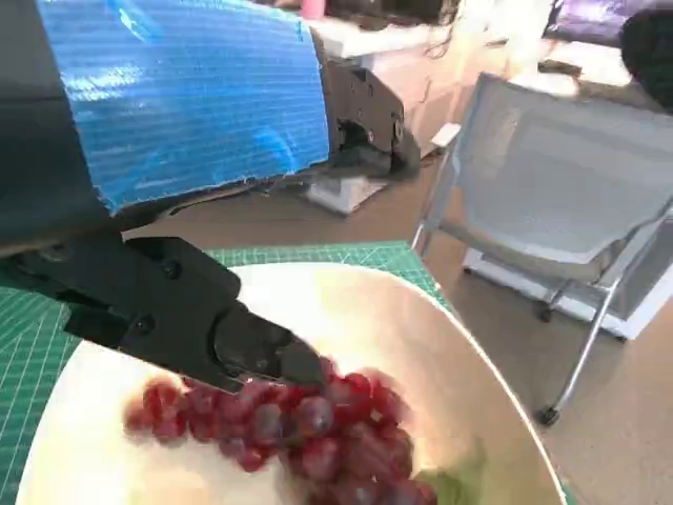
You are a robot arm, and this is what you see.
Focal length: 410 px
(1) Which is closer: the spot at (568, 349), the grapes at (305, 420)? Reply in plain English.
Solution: Closer: the grapes at (305, 420)
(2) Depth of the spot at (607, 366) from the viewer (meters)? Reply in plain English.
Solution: Somewhere near 1.31 metres.
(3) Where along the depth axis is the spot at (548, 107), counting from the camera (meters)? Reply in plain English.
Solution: Estimated at 0.80 metres.
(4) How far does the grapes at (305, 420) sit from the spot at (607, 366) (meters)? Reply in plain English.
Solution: 1.45 metres or so.
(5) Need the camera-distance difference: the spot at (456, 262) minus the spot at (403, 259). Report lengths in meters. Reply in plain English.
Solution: 1.25 metres behind.
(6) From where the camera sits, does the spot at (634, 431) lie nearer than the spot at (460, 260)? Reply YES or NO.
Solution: YES
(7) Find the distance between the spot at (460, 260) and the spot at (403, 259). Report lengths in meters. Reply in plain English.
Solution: It comes to 1.34 metres.
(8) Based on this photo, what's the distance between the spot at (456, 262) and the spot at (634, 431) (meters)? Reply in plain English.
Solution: Around 0.78 metres.
